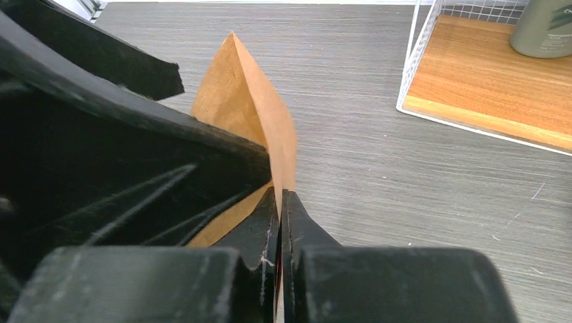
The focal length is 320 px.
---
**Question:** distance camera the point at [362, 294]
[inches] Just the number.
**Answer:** 1.2

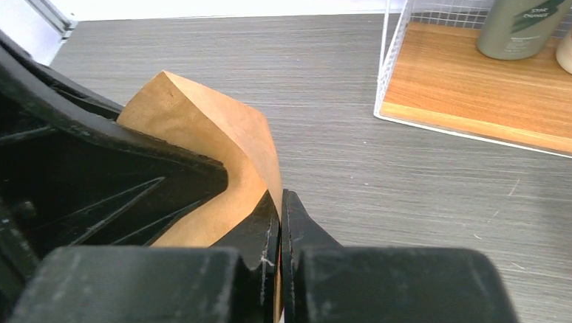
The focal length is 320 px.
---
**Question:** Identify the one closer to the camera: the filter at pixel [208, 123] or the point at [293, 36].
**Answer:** filter at pixel [208, 123]

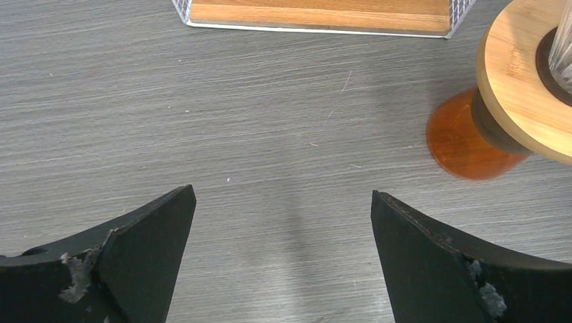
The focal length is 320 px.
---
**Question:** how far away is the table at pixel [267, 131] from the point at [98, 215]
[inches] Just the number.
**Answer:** 7.8

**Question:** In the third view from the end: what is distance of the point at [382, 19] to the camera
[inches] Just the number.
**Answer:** 21.6

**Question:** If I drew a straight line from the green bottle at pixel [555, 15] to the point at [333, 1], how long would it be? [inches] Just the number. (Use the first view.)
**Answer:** 13.4

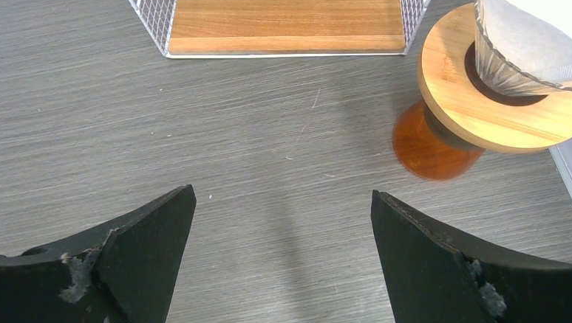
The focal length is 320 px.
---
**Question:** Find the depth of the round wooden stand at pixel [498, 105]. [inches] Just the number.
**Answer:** 8.3

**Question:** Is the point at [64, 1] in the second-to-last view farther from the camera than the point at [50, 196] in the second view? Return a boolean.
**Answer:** True

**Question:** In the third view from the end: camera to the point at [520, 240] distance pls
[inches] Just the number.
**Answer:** 14.4

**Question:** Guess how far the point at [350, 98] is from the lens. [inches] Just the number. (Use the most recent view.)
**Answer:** 14.8

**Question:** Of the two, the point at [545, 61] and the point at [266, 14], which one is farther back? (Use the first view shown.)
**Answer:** point at [266, 14]

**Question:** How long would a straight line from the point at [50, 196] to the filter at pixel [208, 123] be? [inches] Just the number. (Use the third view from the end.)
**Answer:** 2.3

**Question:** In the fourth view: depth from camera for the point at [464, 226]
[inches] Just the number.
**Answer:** 12.8

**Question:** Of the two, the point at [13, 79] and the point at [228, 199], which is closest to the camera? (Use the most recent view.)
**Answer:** point at [228, 199]

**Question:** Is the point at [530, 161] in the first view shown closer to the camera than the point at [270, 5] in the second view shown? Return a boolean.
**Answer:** True

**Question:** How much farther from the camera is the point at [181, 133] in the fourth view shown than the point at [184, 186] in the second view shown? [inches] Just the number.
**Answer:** 9.5

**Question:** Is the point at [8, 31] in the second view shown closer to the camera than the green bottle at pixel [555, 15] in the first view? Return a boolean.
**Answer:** False

